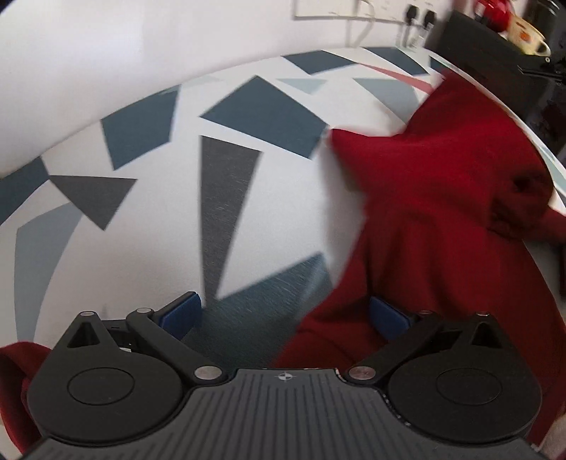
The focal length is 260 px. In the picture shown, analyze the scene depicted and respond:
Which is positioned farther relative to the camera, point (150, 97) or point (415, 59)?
point (415, 59)

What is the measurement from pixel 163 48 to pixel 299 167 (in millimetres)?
231

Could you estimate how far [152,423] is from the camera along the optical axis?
40 millimetres

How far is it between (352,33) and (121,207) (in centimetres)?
45.6

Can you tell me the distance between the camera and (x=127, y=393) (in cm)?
4.6

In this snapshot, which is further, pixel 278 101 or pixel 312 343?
pixel 278 101

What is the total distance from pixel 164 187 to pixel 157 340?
0.498 feet

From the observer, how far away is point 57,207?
18.0 cm

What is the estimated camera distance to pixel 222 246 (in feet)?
0.572

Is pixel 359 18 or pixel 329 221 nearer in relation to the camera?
pixel 329 221

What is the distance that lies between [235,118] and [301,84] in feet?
0.347

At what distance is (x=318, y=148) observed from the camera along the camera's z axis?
0.228 meters

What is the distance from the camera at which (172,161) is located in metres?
0.211

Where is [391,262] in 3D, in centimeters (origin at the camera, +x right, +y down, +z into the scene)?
(6.4, 1.6, 14.9)

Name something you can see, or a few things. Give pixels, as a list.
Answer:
- red garment [442,219]

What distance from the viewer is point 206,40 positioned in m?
0.260

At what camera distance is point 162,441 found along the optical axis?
0.117ft

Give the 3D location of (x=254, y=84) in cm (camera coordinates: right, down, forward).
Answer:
(-3.5, -17.9, 28.1)
